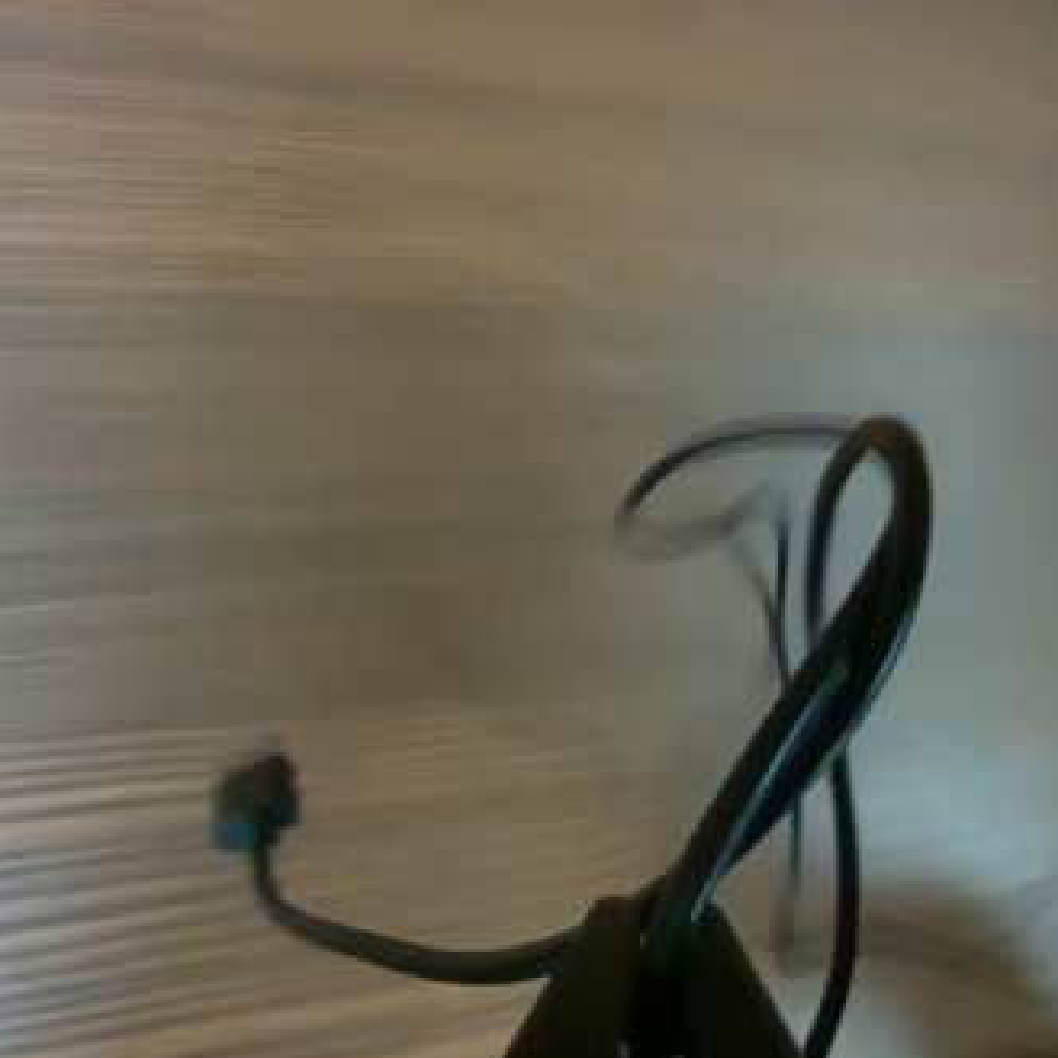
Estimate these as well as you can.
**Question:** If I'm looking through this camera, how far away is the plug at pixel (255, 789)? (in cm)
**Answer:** Around 30.6 centimetres

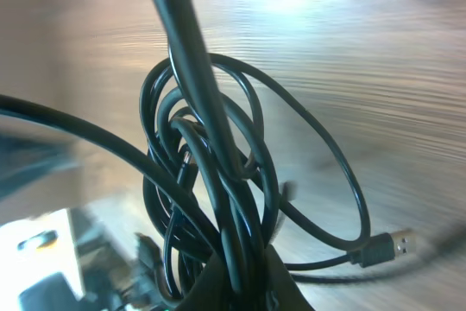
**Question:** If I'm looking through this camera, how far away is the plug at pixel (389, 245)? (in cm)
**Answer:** Around 18.4 centimetres

